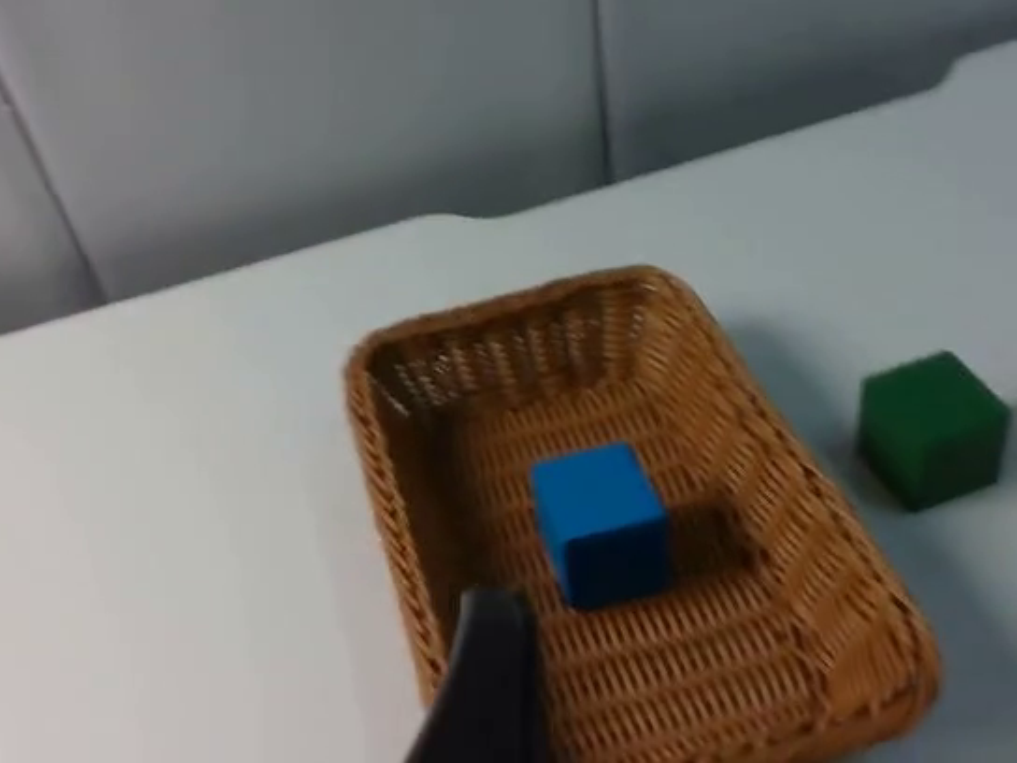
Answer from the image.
The Euclidean distance from the basket at (x=382, y=464) to the blue cube at (x=597, y=520) measures 4 inches.
